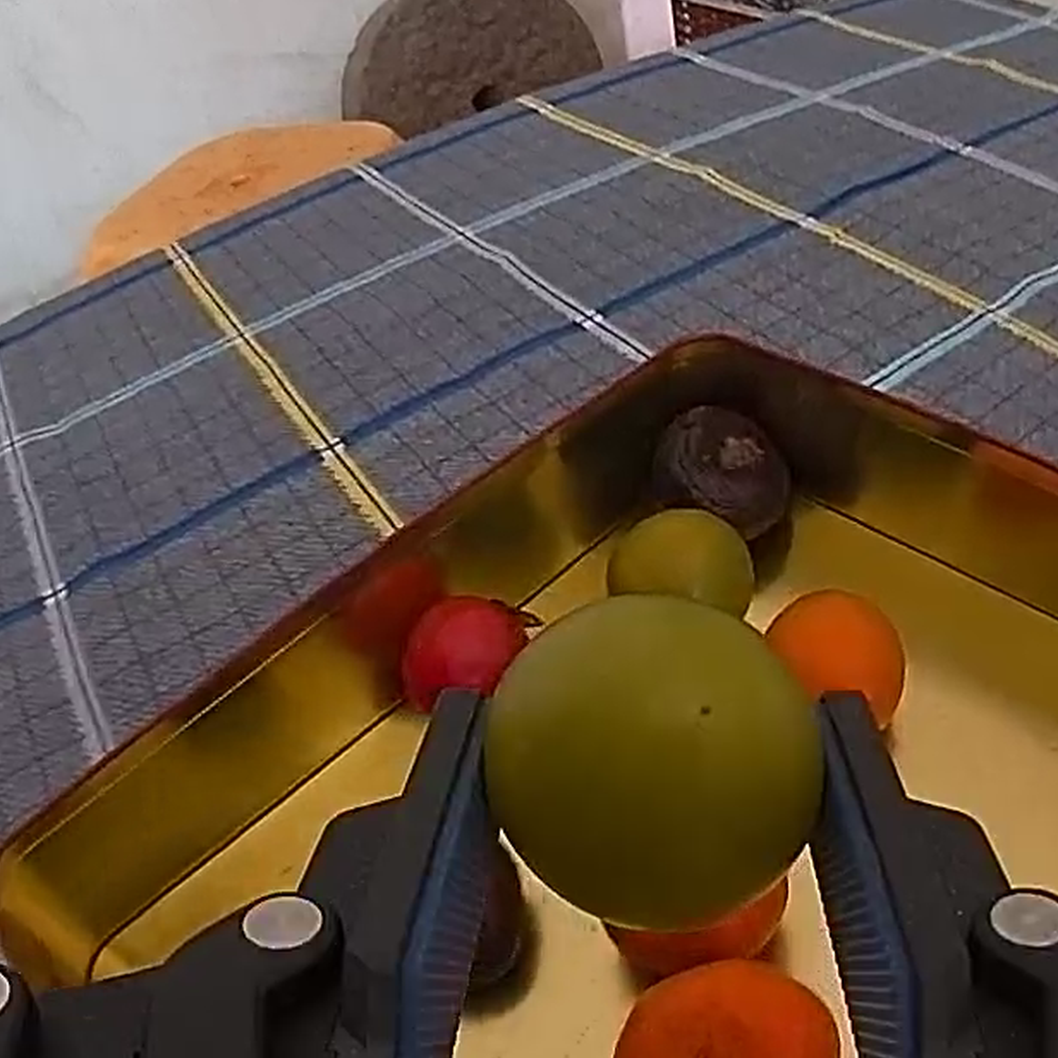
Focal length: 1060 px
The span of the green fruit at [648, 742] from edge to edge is 3.4 centimeters.
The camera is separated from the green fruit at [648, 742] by 10.1 centimeters.
